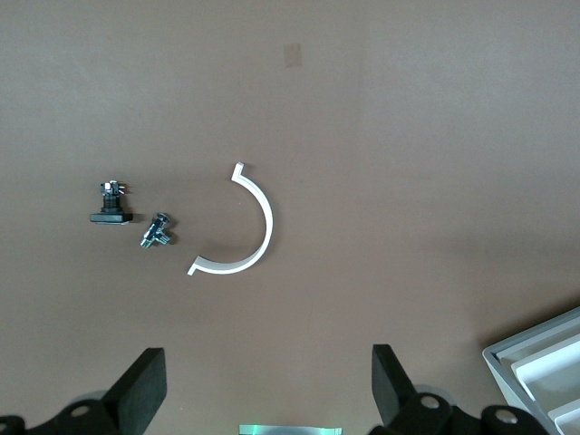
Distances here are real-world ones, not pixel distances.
the point at [115, 363] to the point at [282, 181] straight line:
44.5 cm
the point at [115, 363] camera range:
62.1 cm
the point at [50, 389] depth:
64.0 cm
the point at [65, 374] depth estimate:
63.0 cm
distance from camera to the point at [451, 75]:
48.0 cm
